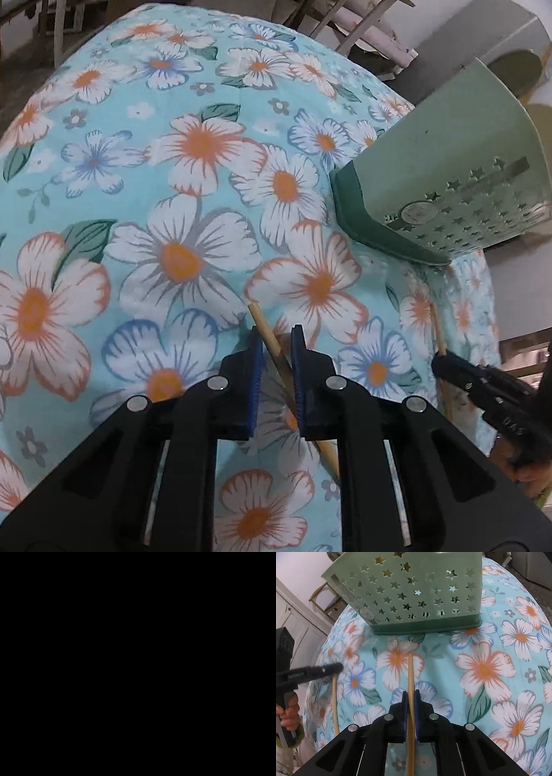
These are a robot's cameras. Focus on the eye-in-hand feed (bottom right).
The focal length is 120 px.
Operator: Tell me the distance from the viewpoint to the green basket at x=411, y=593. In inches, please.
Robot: 4.2 in
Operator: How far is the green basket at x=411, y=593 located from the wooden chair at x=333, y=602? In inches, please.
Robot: 54.6 in
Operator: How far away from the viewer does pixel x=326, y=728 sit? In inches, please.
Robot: 5.6 in
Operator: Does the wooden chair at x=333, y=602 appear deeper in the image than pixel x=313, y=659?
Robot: no
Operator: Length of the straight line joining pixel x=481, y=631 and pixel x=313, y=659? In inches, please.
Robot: 75.0 in
